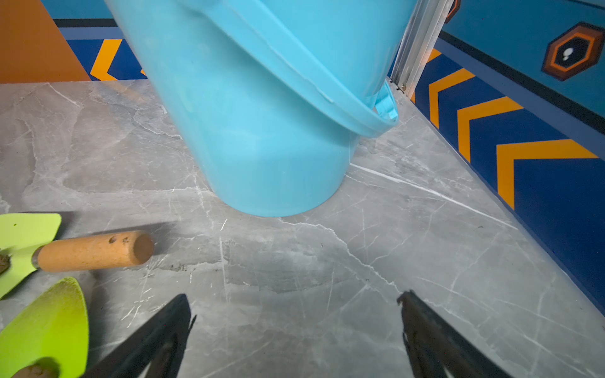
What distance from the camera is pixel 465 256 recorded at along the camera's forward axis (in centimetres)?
18.5

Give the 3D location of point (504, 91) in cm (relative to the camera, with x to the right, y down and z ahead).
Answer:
(27.0, -11.2, 27.3)

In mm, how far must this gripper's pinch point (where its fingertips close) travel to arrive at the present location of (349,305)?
82

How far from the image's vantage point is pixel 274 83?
0.10 m

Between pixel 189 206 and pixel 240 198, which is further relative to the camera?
pixel 189 206

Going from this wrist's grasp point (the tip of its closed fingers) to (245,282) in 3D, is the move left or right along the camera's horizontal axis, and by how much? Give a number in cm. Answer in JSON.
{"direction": "left", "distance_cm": 4.0}

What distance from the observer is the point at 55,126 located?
27.9cm

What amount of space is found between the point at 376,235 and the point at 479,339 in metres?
0.09

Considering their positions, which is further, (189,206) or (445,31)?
(445,31)

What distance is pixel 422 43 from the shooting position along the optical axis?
0.38 m

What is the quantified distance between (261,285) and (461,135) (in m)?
0.37

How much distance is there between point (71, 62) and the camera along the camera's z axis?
1.165 feet

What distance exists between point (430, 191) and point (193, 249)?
24.4 cm

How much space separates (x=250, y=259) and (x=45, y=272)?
0.523 ft

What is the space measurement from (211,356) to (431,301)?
162 mm

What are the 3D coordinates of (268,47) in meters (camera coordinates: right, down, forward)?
(-0.010, -0.049, 0.081)

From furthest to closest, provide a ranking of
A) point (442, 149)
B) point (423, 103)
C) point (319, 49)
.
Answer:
1. point (423, 103)
2. point (442, 149)
3. point (319, 49)

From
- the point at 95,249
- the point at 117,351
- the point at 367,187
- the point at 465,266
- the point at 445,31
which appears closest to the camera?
the point at 117,351

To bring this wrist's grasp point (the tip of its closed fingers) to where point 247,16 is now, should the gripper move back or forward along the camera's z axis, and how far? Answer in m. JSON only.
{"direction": "back", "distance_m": 0.022}

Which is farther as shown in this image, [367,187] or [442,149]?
[442,149]

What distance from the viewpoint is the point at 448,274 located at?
175mm

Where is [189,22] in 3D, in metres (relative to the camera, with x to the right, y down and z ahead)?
(-0.041, -0.059, 0.082)

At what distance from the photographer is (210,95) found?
0.11m

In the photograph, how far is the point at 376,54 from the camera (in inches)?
4.37

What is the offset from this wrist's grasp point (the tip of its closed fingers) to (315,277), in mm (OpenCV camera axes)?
(15, 19, 75)

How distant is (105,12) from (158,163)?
0.869ft

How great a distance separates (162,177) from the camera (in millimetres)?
230
